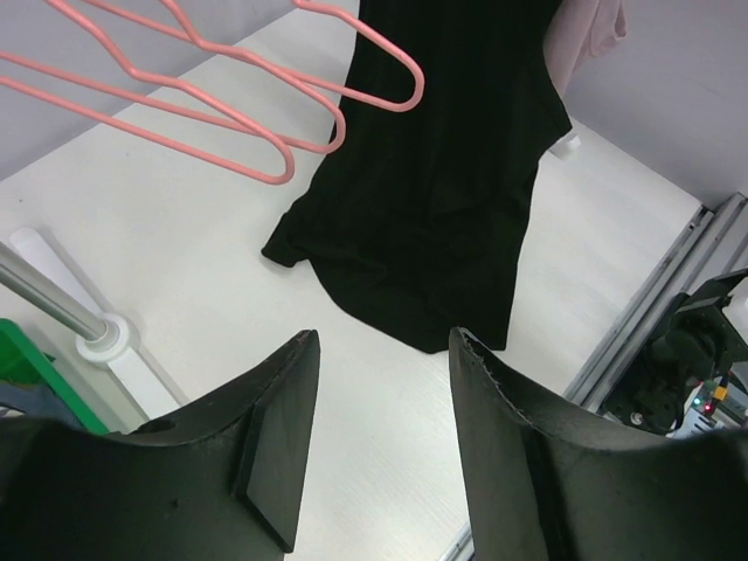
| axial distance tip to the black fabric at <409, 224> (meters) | 0.348 |
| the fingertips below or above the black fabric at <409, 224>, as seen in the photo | below |
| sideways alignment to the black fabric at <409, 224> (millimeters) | right: 33 |
